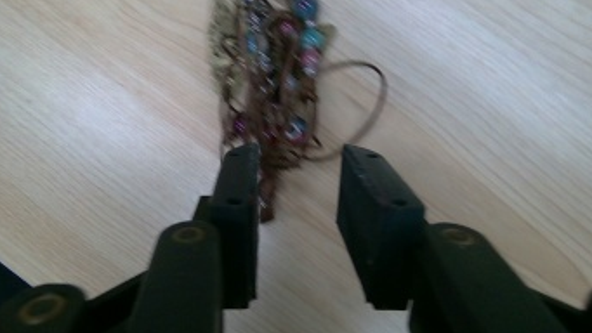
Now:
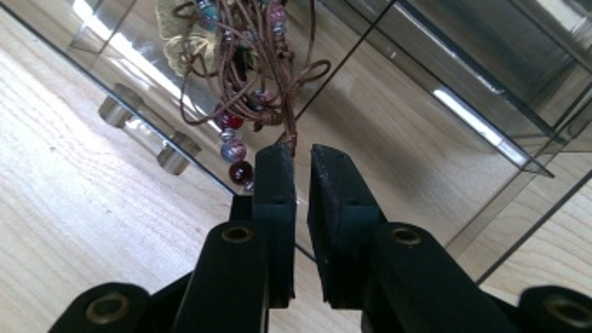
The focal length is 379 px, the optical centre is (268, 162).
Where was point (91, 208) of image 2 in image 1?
out of view
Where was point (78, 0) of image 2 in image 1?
out of view
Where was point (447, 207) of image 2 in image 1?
out of view
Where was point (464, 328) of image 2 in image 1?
on the gripper
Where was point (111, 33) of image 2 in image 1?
out of view
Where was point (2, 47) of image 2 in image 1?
out of view
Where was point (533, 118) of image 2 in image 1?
out of view
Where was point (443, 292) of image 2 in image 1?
on the gripper
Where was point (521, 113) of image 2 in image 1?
out of view
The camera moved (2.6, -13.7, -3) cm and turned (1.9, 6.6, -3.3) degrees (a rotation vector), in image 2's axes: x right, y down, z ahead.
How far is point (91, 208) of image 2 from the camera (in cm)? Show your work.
Match in image 1: out of view, so can't triangulate
Depth by eye ≈ 16.7 cm
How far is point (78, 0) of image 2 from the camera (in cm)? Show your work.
Match in image 1: out of view, so can't triangulate
Depth by eye ≈ 16.3 cm
